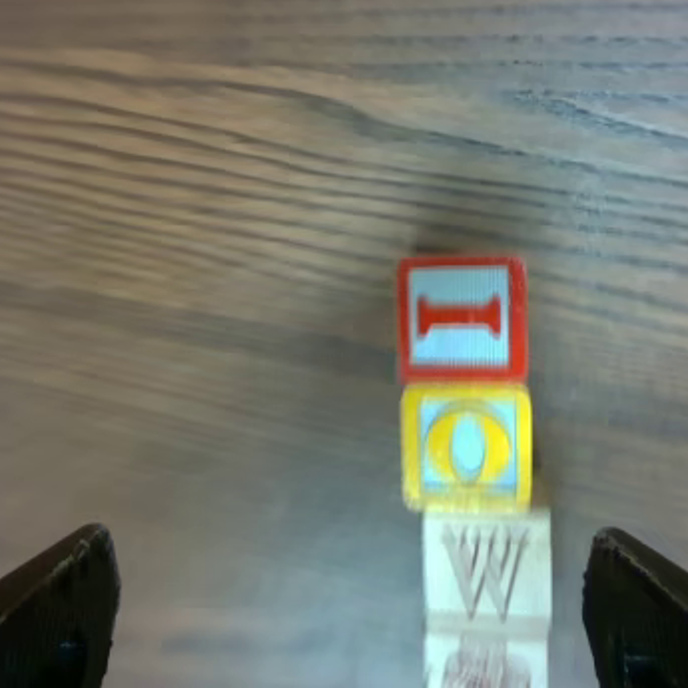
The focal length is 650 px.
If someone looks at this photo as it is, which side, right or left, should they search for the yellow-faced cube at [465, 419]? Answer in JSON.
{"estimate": "right"}

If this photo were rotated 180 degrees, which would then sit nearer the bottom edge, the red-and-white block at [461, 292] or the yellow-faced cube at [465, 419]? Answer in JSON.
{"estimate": "the red-and-white block"}

